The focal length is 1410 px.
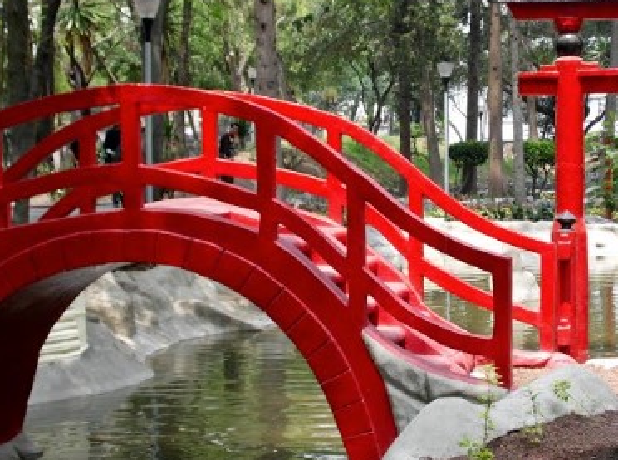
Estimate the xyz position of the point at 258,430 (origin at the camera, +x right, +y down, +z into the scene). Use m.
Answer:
(-0.44, 1.78, 12.49)

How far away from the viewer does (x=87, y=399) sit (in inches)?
561

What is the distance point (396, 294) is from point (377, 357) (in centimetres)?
96

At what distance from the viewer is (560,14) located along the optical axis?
1265 cm

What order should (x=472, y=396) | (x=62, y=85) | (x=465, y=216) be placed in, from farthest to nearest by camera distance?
1. (x=62, y=85)
2. (x=465, y=216)
3. (x=472, y=396)

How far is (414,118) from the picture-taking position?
6585cm

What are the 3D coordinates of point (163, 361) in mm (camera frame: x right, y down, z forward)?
(-1706, 1544, 16698)

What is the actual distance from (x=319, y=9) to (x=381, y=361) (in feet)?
133

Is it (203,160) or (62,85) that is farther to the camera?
(62,85)

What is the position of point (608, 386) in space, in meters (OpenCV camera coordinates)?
(2.05, 1.07, 9.53)

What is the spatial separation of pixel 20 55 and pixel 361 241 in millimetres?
11258

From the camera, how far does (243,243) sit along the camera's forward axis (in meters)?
9.01

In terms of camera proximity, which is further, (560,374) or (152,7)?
(152,7)

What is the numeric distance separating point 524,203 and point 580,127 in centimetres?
2316

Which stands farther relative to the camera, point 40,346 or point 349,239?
point 40,346

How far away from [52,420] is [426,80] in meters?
29.5

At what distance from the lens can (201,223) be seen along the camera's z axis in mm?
9147

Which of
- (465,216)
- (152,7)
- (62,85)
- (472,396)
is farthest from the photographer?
(62,85)

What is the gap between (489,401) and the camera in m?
7.84

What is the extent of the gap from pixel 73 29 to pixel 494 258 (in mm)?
20902

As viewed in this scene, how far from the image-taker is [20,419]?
38.8ft

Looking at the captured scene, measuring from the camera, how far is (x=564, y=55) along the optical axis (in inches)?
495

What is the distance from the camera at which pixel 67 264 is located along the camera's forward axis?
9538mm
